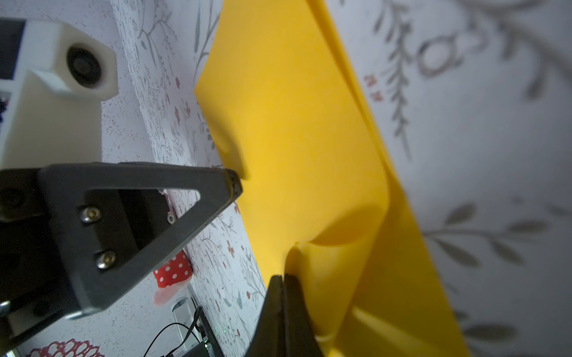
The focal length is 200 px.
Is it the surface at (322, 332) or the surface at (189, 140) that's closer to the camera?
the surface at (322, 332)
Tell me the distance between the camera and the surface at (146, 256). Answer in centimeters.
about 9.3 cm
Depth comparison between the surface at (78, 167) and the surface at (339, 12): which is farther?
the surface at (78, 167)
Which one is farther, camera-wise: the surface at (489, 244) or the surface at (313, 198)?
the surface at (313, 198)
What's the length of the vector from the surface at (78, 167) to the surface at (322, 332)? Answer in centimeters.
about 12.5 cm
